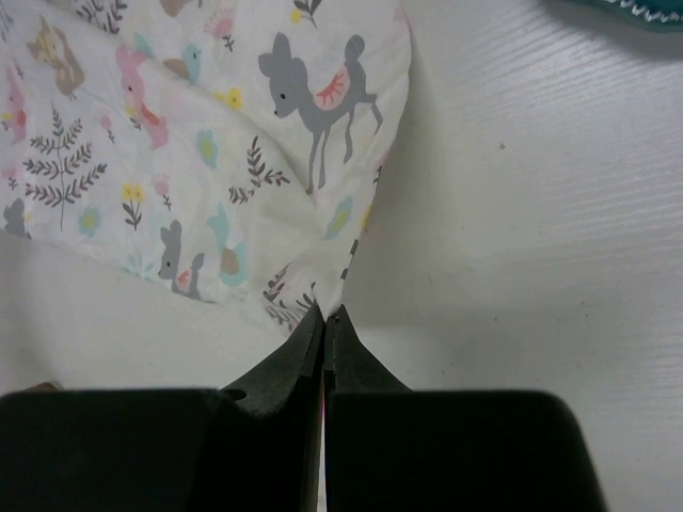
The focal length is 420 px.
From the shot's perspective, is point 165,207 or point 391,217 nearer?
point 391,217

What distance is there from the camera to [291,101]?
9.75 inches

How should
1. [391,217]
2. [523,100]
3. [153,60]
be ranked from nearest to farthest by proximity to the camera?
[523,100] < [391,217] < [153,60]

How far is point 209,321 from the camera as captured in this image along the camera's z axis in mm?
335

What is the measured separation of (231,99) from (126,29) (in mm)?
111

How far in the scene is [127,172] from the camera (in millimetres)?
333

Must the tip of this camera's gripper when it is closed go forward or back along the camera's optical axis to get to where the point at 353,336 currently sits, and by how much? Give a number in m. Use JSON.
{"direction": "back", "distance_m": 0.038}

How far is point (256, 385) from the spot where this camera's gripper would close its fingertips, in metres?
0.071

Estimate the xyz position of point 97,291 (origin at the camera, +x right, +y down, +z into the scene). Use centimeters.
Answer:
(-24.0, 3.2, 40.8)

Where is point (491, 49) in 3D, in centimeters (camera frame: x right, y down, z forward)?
(6.9, -9.8, 19.6)

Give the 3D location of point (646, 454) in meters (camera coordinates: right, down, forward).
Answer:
(0.144, 0.093, 0.198)

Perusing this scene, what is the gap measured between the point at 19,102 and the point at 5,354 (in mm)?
354

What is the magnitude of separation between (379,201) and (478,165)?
0.058 metres

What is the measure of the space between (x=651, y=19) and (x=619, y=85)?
2.9 cm

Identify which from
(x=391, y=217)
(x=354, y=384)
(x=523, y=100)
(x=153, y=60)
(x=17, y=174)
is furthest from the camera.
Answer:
(x=17, y=174)

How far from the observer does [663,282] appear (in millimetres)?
182

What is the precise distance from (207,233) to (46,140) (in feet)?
0.686

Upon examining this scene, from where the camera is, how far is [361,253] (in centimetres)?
25.4

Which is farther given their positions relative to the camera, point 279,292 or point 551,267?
point 279,292

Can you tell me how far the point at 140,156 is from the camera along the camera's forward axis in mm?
321

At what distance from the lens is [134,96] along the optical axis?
0.304 m

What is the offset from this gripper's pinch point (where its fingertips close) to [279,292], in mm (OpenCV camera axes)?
(-34, 1, 106)

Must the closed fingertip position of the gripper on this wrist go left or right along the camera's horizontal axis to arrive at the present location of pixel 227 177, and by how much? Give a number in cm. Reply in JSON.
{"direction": "left", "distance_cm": 7.1}

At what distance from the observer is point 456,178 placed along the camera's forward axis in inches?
8.54

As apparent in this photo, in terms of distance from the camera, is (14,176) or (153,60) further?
(14,176)

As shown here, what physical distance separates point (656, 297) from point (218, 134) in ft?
0.840

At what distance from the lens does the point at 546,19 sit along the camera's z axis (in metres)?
0.184
